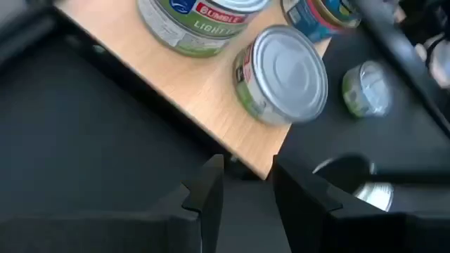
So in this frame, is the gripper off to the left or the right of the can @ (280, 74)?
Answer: Left
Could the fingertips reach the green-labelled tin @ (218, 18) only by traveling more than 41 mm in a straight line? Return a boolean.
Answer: True
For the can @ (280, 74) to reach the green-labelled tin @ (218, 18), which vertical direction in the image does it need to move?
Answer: Up
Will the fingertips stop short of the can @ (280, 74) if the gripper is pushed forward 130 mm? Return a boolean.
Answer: False
